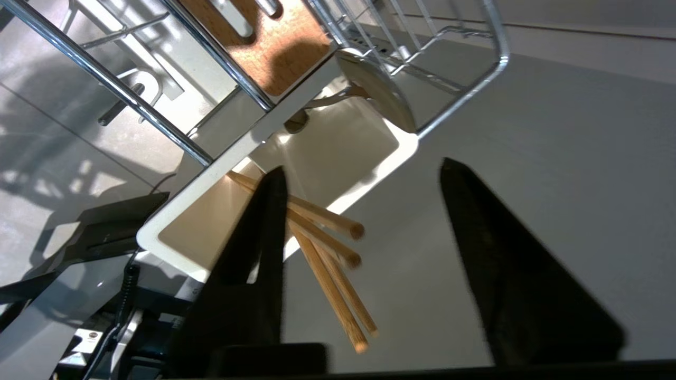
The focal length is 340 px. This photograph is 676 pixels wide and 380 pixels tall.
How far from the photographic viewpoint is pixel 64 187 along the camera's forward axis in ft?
2.470

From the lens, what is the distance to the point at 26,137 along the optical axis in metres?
0.696

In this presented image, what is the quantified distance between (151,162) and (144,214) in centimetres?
12.1

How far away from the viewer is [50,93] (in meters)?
0.655

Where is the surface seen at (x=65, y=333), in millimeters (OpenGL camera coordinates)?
(-485, -250, -626)

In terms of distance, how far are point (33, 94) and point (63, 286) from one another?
1.206 ft

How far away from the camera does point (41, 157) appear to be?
0.714m

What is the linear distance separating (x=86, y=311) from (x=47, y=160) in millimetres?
339

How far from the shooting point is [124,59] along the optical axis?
2.232 feet

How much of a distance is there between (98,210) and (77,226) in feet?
0.224

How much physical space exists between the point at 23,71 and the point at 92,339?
52.4cm

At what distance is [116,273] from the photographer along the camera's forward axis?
1.938 feet

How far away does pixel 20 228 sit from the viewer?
77.6 centimetres

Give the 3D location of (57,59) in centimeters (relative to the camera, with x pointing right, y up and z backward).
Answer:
(-50.3, 25.1, -63.1)

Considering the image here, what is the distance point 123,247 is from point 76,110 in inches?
12.19

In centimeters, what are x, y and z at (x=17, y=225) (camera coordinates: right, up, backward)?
(-70.4, -6.6, -77.1)

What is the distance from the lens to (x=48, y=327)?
0.613 m

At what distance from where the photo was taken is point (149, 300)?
0.637 meters
